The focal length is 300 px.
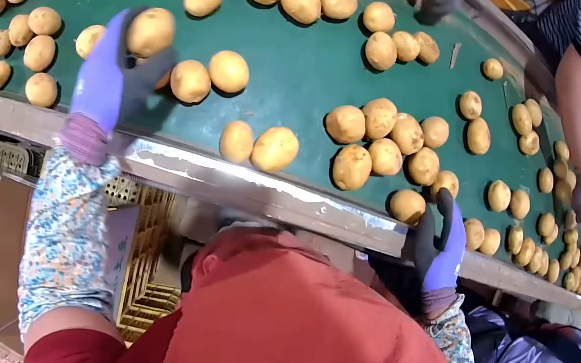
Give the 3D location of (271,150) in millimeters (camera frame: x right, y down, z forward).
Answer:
(-23, -39, 382)

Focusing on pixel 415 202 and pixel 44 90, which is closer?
pixel 44 90

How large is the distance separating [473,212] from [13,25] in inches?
33.89

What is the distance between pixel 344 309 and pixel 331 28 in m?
0.407

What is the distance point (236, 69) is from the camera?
1.207 feet

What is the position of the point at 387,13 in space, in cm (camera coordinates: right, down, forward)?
(17.0, -27.2, 42.4)

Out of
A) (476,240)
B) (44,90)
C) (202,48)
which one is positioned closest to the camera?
(44,90)

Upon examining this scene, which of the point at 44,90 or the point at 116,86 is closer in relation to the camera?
the point at 116,86

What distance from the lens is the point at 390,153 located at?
40.5 centimetres

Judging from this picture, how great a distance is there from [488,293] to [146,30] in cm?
175.5

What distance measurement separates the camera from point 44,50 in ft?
1.009

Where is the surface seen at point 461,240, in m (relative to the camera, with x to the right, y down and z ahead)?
(0.243, 0.077, 0.371)

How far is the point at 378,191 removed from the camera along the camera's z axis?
0.467 meters

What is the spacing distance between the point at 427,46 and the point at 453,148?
0.183 metres

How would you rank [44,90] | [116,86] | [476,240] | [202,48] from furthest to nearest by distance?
[476,240]
[202,48]
[44,90]
[116,86]

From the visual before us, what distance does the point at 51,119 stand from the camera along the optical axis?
1.007 feet

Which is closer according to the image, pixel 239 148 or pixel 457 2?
pixel 239 148

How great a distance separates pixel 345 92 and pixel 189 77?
22.9 cm

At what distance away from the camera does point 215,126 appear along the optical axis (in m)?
0.406

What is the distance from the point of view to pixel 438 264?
36.2 centimetres

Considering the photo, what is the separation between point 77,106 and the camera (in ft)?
0.749

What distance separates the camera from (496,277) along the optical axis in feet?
1.534

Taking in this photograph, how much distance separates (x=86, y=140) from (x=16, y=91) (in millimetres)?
293
